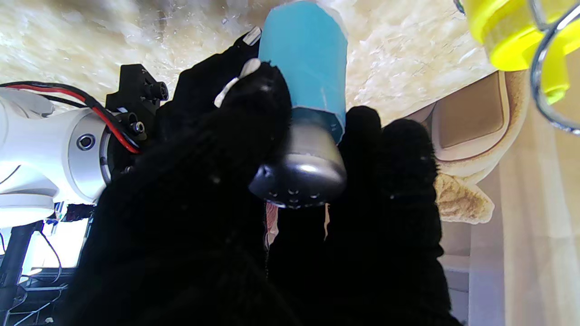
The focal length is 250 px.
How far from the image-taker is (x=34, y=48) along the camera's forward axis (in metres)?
0.320

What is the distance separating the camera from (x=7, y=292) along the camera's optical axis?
503 millimetres

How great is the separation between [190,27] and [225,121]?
10.44 inches

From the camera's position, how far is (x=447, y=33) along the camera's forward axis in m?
0.267

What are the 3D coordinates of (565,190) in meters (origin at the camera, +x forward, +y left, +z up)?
(0.239, -0.275, -0.024)

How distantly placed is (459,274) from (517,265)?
0.063 m

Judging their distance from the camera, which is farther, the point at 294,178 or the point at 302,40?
the point at 302,40

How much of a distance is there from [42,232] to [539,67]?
845 millimetres

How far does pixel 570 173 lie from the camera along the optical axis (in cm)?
23.9

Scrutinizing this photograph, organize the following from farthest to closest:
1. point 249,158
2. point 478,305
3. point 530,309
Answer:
point 478,305, point 530,309, point 249,158

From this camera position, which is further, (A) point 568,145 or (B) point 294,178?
(A) point 568,145

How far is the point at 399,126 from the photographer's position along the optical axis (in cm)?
10.4

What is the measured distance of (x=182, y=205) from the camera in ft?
0.201

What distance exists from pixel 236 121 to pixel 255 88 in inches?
0.76

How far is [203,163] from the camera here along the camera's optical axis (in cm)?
6.5

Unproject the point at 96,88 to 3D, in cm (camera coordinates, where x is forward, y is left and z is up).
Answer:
(41.1, 32.1, 13.1)

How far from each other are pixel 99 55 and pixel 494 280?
55.9 cm

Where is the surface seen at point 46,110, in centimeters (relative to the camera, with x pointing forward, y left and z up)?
(20.6, 20.3, 4.8)

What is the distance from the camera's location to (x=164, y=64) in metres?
0.343

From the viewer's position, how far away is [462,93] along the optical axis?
1.207ft

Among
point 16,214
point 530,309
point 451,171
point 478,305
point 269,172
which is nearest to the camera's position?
point 269,172

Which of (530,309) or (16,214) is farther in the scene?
(530,309)

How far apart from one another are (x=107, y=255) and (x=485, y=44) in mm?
167
